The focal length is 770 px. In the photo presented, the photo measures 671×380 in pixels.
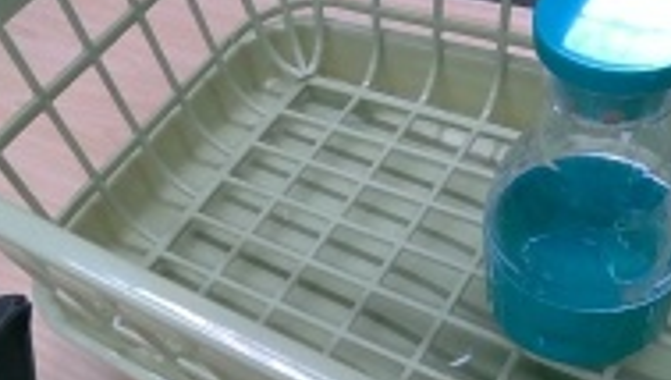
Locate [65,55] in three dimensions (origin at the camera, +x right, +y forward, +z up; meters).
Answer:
(-0.171, 0.491, 0.084)

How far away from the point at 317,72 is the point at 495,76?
8.9cm

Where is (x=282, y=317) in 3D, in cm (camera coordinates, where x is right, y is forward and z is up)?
(-2.1, 29.6, -5.0)

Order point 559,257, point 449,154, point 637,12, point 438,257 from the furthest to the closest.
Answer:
point 449,154 > point 438,257 > point 559,257 > point 637,12

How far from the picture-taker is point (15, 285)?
36.9cm

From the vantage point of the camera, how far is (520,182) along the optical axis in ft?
0.735

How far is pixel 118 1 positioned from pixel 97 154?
0.141 m

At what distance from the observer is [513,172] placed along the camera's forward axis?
0.228 m

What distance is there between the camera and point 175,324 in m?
0.152

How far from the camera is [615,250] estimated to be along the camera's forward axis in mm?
214

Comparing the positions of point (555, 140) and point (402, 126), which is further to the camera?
point (402, 126)

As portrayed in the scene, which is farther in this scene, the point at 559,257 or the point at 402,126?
the point at 402,126

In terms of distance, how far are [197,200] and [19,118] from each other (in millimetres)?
85

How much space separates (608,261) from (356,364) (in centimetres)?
10.2

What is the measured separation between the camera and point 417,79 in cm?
36.1

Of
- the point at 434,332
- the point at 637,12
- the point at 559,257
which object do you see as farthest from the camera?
the point at 434,332

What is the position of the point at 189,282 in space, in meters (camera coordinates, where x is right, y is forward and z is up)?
(-0.059, 0.308, -0.038)

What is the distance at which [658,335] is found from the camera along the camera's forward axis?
0.261 metres

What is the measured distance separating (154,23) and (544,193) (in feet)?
1.142

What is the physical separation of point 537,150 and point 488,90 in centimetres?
13.4

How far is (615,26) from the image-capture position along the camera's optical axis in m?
0.189

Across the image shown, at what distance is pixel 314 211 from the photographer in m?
0.322
